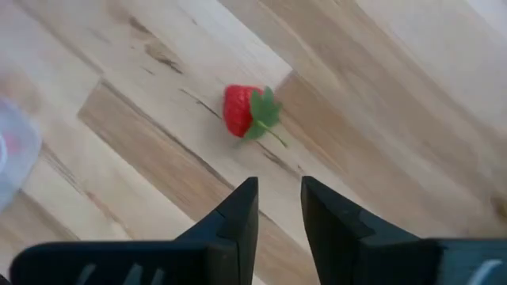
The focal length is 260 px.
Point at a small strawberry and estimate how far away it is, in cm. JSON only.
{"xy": [252, 109], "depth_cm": 16.2}
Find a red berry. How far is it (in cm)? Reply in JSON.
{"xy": [238, 119], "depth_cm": 16.5}
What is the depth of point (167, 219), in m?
0.204
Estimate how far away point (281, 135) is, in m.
0.176
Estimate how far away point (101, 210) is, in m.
0.211
